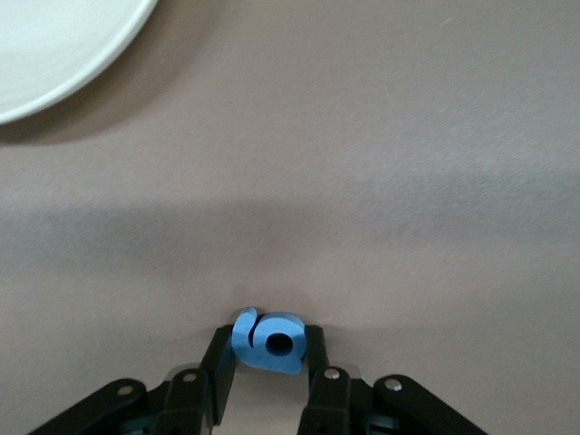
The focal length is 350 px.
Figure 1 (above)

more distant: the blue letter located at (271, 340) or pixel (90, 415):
The blue letter located at (271, 340).
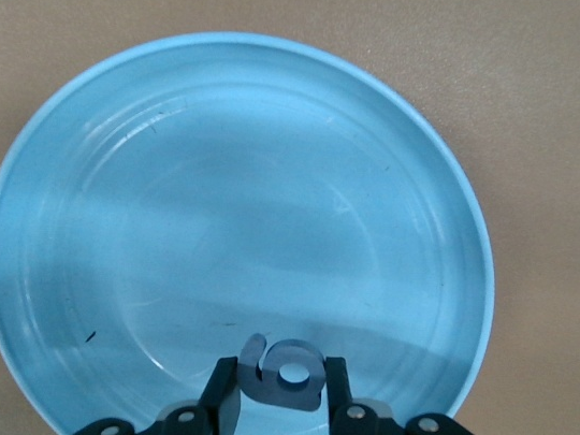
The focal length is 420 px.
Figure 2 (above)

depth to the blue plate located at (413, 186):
155 millimeters.
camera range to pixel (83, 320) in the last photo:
183 millimeters.
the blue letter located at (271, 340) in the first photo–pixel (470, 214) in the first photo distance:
103 millimeters.
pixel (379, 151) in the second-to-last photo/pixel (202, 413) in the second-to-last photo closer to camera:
Pixel (202, 413) in the second-to-last photo.
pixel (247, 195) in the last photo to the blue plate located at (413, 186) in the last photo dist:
65 millimeters.
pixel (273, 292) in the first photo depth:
156 millimeters.
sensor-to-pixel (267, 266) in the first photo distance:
155 millimeters.
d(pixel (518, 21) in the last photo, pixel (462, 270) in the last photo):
95 millimeters.
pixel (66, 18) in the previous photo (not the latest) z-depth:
146 millimeters.
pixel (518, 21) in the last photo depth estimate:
150 millimeters.
